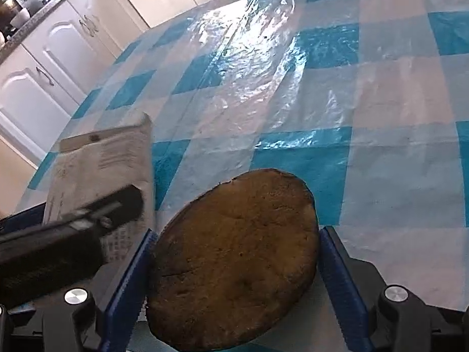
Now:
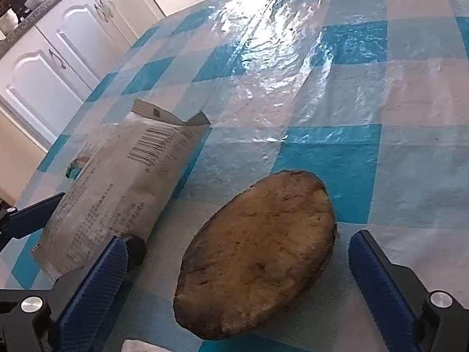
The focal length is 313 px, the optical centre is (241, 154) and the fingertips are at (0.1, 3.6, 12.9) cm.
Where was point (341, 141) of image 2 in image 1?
[313, 145]
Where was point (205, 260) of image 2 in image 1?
[181, 262]
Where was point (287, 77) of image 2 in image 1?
[261, 85]
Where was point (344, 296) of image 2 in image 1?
[321, 298]
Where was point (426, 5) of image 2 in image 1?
[399, 5]
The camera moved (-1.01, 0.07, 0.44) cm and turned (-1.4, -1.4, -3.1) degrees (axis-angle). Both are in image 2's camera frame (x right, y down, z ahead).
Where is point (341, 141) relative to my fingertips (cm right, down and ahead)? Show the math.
Match in image 1: (313, 145)
Lens distortion: too large to triangulate
Estimated depth ≈ 16.2 cm
Right of the camera ≈ 5.4 cm
Down from the camera ≈ -0.7 cm
Offset = (right, down, depth) - fingertips = (5.4, -0.7, 16.2) - (0.1, 3.6, 12.9) = (5.3, -4.3, 3.3) cm
Is that point where the fingertips would close? no
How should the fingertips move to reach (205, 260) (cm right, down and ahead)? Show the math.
Match in image 1: (181, 262)
Lens distortion: too large to triangulate
Estimated depth ≈ 11.9 cm
Right of the camera ≈ -1.4 cm
Down from the camera ≈ 4.2 cm
Offset = (right, down, depth) - fingertips = (-1.4, 4.2, 11.9) - (0.1, 3.6, 12.9) = (-1.5, 0.6, -1.0) cm
Is that point where the fingertips would close? yes
